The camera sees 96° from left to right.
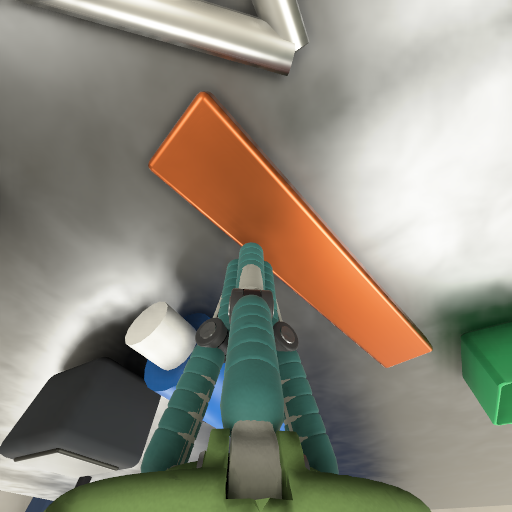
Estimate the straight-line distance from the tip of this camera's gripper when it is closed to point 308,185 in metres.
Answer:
0.07

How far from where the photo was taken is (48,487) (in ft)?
2.19

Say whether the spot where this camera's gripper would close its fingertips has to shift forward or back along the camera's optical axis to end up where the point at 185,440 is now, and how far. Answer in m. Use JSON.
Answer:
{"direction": "back", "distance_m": 0.058}

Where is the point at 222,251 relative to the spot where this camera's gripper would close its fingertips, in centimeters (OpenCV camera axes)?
(-2.2, -1.3, 4.4)

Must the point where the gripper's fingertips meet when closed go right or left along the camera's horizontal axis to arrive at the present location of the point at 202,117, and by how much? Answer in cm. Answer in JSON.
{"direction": "left", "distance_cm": 2.2}

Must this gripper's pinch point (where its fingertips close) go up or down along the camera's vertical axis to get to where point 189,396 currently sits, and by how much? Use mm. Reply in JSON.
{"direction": "down", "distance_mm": 40}

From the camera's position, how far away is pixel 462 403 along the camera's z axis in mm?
318

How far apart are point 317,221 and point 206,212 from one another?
0.07 meters

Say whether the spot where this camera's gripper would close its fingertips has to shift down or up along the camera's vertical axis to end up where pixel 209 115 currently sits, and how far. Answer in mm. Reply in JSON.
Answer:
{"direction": "up", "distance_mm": 76}

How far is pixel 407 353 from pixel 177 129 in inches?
10.33

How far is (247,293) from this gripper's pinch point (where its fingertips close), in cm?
4.5

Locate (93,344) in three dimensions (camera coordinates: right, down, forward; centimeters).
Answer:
(-17.6, 9.6, 24.8)

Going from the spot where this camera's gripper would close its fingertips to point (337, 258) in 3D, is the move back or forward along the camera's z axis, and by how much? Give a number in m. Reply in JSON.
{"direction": "forward", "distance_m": 0.024}

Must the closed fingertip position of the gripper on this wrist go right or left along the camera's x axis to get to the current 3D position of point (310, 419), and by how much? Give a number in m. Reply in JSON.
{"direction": "right", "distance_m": 0.022}

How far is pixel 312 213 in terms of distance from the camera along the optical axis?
138 mm

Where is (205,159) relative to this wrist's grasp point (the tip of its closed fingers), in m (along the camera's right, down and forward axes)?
(-0.023, -0.060, -0.012)

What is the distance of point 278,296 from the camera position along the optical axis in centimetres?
20.2

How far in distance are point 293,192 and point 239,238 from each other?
0.04 metres

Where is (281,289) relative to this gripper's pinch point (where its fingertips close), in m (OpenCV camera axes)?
(0.025, 0.019, 0.066)

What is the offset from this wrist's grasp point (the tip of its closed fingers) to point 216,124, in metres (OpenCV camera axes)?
(-0.016, -0.073, -0.021)
